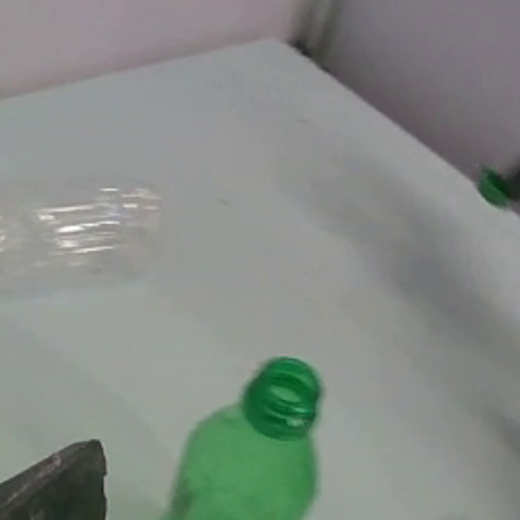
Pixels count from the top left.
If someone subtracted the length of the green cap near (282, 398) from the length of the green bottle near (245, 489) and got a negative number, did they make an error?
yes

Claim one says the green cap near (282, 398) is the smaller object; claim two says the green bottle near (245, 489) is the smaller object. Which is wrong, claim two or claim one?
claim two

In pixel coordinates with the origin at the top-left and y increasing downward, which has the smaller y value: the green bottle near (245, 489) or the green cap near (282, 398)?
the green cap

